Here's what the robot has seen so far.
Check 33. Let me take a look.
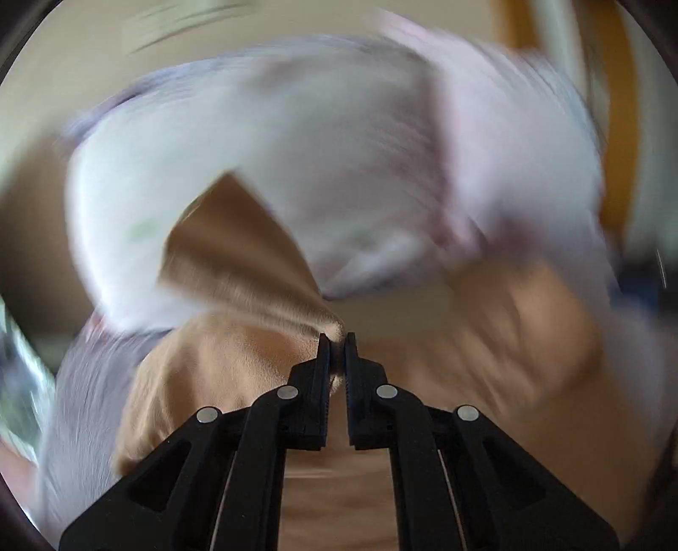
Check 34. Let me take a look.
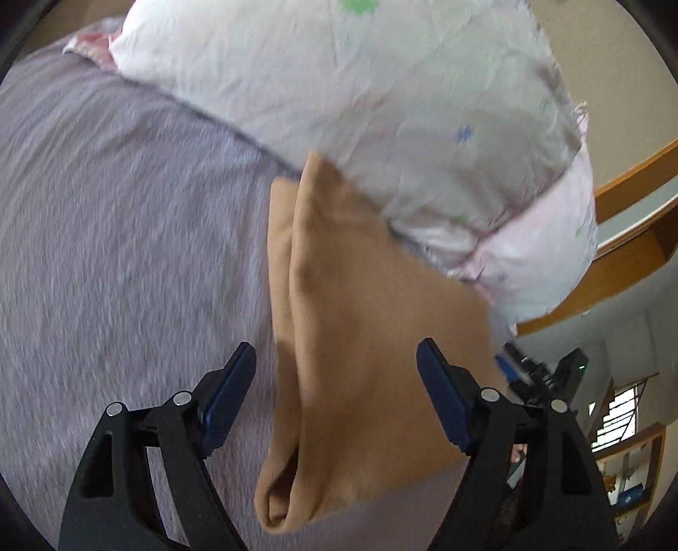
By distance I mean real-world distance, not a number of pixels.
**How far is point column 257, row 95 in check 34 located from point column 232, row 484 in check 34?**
roughly 23.7 cm

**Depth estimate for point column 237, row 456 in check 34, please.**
roughly 8.7 cm

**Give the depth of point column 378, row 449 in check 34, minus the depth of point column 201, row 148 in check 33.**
-8.4 cm

